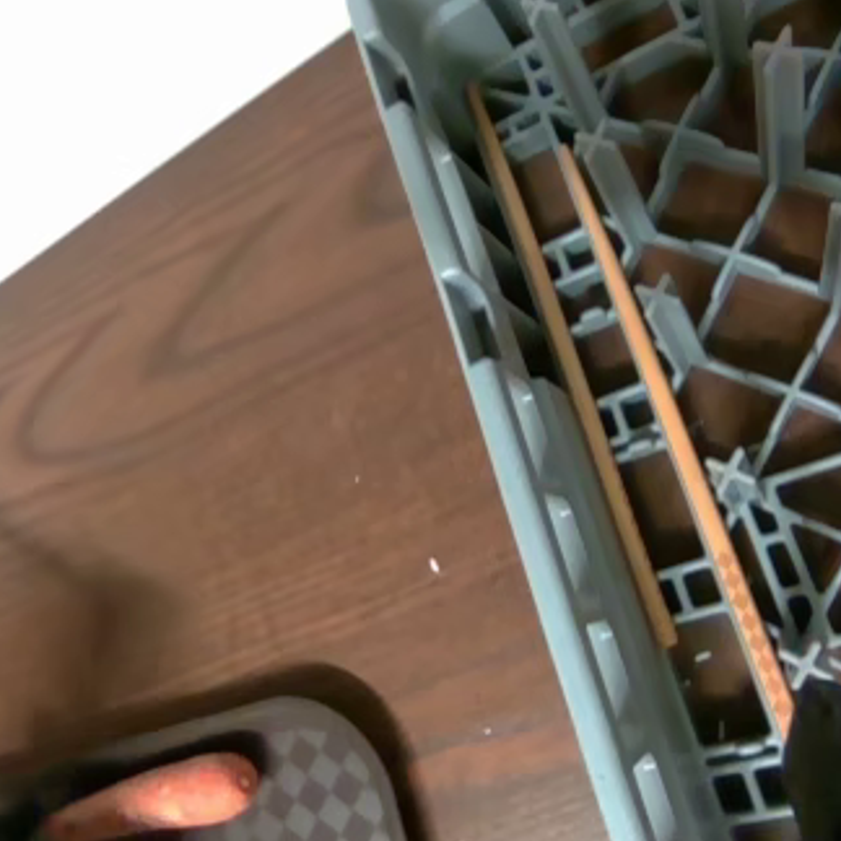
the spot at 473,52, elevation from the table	3.4 cm
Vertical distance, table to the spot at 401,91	9.4 cm
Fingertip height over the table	24.8 cm
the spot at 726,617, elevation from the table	1.7 cm
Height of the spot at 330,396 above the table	0.0 cm
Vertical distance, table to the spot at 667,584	1.6 cm
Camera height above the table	33.6 cm
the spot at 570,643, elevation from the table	10.2 cm
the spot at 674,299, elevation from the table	2.4 cm
